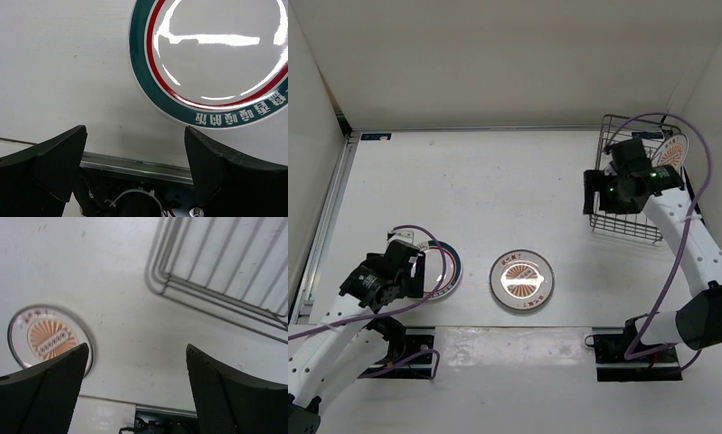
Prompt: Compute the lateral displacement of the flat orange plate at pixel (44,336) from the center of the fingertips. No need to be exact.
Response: left by 0.20m

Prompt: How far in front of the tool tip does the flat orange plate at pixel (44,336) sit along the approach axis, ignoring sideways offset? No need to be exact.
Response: about 0.13m

